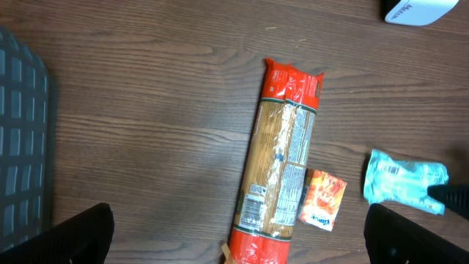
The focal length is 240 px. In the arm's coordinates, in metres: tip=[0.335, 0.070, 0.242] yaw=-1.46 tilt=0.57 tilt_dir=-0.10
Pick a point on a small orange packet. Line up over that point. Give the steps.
Small orange packet: at (325, 187)
Spot straight below the gripper: (211, 173)
Gap right in the picture ~ 0.157 m
Gap up in the picture ~ -0.016 m
Picture right, in the arm's axes = (cos(yaw), sin(yaw)) = (cos(-1.46), sin(-1.46)) = (0.111, -0.994)
Picture up, in the arm's axes = (-sin(yaw), cos(yaw)) = (0.994, 0.111)
Move = gap right * picture right + gap up * picture up = 0.157 * (0.111, -0.994) + (-0.016) * (0.994, 0.111) = (0.002, -0.158) m
Target = tip + move = (0.335, 0.070) + (0.002, -0.158) = (0.337, -0.088) m
Length of the move = sqrt(0.002**2 + (-0.158)**2) = 0.158 m
Already lined up (within 0.02 m)? 0.158 >= 0.02, so no
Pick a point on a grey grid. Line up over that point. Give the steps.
Grey grid: at (23, 73)
Spot straight below the gripper: (211, 173)
Gap right in the picture ~ -0.199 m
Gap up in the picture ~ 0.107 m
Picture right, in the arm's axes = (cos(yaw), sin(yaw)) = (cos(-1.46), sin(-1.46)) = (0.111, -0.994)
Picture up, in the arm's axes = (-sin(yaw), cos(yaw)) = (0.994, 0.111)
Move = gap right * picture right + gap up * picture up = -0.199 * (0.111, -0.994) + 0.107 * (0.994, 0.111) = (0.084, 0.210) m
Target = tip + move = (0.335, 0.070) + (0.084, 0.210) = (0.419, 0.280) m
Length of the move = sqrt(0.084**2 + 0.210**2) = 0.226 m
Already lined up (within 0.02 m)? 0.226 >= 0.02, so no
